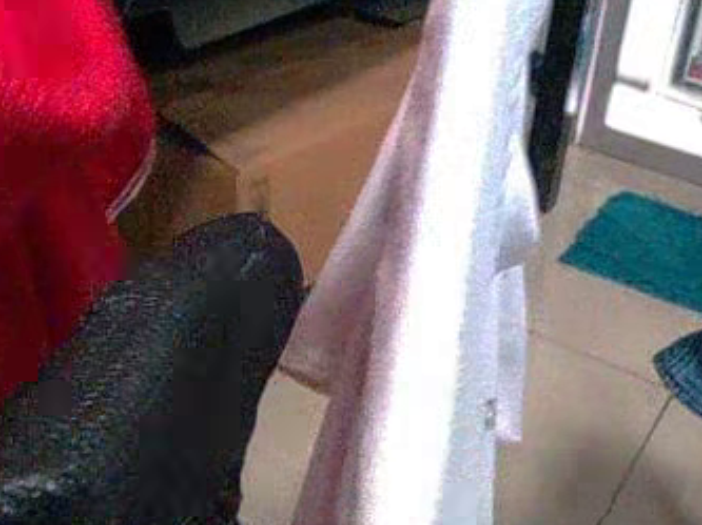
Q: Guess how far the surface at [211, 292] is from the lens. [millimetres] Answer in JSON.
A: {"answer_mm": 87}
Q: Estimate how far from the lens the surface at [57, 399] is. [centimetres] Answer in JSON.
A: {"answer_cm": 7.0}
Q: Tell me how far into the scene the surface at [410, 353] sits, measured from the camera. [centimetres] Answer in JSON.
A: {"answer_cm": 9.4}
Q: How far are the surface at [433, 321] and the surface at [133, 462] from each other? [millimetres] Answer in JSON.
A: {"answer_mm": 38}
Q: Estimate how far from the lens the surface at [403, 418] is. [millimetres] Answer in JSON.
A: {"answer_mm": 91}
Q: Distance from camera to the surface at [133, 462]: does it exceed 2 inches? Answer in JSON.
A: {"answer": true}
